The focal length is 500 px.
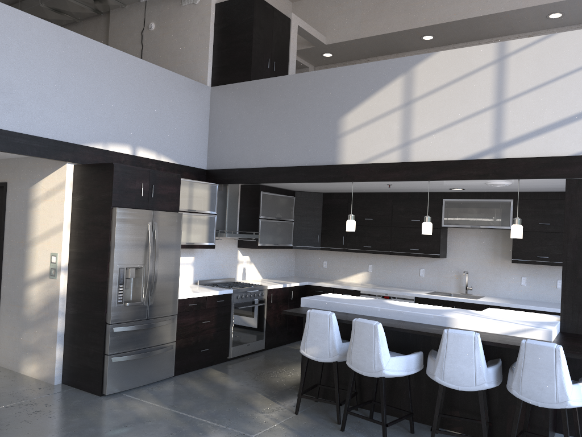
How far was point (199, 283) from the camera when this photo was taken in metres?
6.49

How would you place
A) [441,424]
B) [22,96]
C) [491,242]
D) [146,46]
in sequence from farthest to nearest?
[146,46] → [491,242] → [22,96] → [441,424]

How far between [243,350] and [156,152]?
8.79 ft

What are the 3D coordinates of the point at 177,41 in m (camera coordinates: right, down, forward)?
(-1.58, -2.57, 7.03)

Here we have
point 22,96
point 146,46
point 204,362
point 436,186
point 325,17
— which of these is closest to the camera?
point 22,96

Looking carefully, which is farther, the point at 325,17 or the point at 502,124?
the point at 325,17

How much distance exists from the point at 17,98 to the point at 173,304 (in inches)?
96.8

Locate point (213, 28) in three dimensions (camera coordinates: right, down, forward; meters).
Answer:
(-1.04, -2.65, 6.76)

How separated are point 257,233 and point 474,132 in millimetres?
3348

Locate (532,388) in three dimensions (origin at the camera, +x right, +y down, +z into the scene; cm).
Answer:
(166, 112, 346)

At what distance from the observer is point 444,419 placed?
4.31m

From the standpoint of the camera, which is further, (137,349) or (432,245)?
(432,245)

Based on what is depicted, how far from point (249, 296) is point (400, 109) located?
2968 millimetres

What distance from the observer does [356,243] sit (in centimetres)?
764

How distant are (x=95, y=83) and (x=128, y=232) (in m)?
1.66

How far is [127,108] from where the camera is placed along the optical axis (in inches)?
219

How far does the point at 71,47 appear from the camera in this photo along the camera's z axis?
16.4 feet

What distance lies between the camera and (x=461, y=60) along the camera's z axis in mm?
4923

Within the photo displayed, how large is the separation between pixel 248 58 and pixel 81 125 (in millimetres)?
2346

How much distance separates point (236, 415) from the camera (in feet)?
14.4

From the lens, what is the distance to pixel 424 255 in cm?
707

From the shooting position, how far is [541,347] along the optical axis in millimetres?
3442
